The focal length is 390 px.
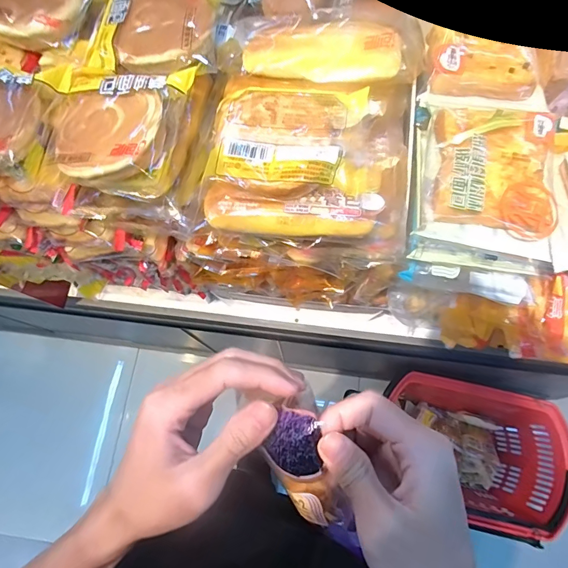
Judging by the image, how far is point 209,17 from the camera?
374 millimetres

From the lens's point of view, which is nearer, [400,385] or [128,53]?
[128,53]

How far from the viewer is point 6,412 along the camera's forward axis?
153.5cm

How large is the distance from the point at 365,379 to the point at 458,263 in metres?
1.057

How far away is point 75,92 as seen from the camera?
360 mm

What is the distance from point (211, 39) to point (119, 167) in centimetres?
16.1

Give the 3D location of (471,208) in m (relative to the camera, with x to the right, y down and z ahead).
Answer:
(0.145, -0.059, 0.302)

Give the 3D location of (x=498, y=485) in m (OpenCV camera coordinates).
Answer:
(0.610, 0.573, 1.112)

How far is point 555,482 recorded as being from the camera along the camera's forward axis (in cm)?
94.1

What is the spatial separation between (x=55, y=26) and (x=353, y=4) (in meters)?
0.293

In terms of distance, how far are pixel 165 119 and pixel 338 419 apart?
276 millimetres

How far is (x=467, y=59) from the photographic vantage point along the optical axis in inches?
13.66

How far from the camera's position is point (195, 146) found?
38.2cm

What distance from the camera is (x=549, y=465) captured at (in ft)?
3.316

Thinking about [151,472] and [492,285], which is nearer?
[151,472]

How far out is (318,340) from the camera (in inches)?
30.05

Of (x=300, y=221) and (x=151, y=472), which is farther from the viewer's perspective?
(x=300, y=221)

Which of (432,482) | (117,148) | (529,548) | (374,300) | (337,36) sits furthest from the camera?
(529,548)

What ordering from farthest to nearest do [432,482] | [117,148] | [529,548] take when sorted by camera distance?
[529,548]
[117,148]
[432,482]

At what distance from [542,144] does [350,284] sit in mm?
261

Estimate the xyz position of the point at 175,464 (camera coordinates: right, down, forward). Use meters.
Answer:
(-0.063, 0.105, 0.227)

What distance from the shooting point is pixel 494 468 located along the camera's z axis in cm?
114.1

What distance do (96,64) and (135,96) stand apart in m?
0.072
